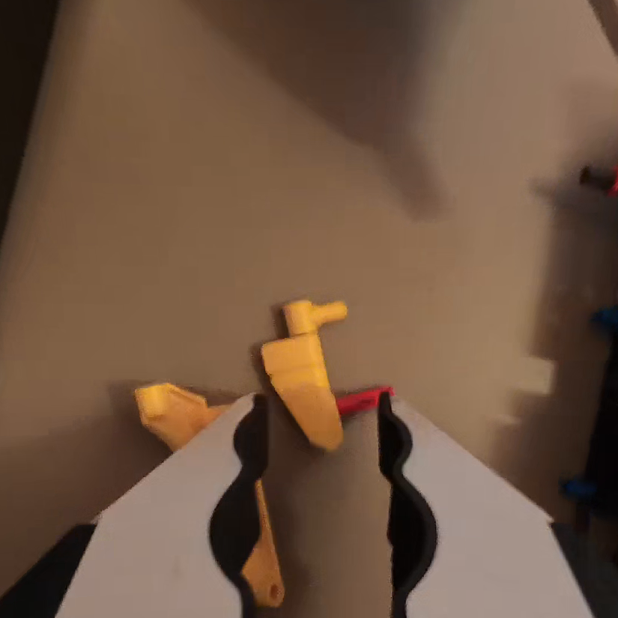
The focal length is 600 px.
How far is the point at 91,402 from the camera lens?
155 mm

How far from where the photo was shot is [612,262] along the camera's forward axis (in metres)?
0.17

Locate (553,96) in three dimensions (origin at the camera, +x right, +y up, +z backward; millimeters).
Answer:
(65, 52, -176)

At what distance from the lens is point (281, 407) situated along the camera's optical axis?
0.16m

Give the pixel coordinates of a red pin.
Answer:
(364, 401)

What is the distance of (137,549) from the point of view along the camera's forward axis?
0.08 m

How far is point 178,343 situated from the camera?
0.521 ft

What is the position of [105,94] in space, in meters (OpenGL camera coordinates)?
(-0.047, 0.046, -0.162)

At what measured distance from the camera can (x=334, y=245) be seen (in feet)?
0.55

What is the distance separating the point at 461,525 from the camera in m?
0.09

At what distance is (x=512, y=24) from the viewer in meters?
0.18
